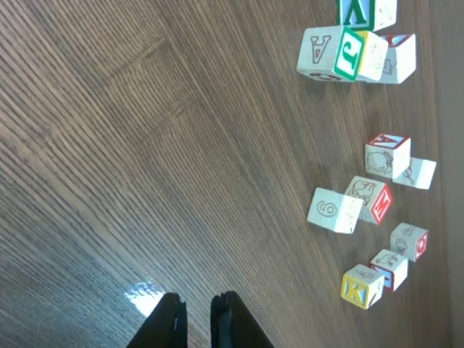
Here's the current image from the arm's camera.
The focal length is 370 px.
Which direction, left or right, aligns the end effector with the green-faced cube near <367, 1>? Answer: Right
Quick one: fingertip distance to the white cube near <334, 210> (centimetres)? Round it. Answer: 22 cm
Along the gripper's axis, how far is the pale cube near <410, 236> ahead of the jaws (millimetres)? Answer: 282 mm
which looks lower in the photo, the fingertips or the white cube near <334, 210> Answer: The fingertips
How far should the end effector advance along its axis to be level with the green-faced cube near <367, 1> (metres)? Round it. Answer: 0.21 m
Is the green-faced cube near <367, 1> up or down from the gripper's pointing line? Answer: Up
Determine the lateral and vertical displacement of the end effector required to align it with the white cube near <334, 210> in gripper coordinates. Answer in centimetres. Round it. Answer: Right 10 cm, down 8 cm
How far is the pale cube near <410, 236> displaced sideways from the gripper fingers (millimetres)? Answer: Right 240 mm
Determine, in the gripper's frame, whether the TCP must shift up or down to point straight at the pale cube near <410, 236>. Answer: Down
